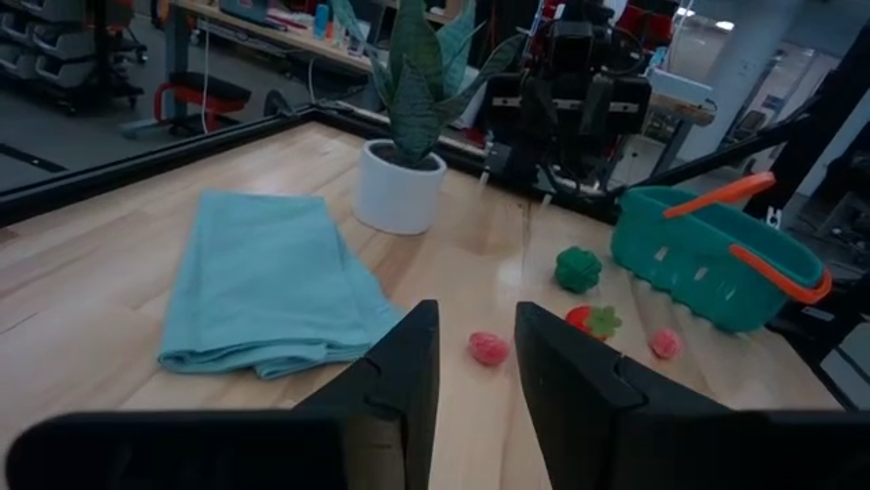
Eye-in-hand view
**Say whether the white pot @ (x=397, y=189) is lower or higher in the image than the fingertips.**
The white pot @ (x=397, y=189) is higher in the image.

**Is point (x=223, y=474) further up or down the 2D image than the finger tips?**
Point (x=223, y=474) is further down in the 2D image.

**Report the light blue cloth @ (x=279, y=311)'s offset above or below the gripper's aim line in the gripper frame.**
Shift 0.090 m down.

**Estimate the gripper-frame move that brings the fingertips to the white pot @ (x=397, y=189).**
Move 0.054 m left, 0.043 m down and 0.353 m forward.

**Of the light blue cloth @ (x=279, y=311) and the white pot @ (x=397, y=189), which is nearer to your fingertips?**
I'd say the light blue cloth.

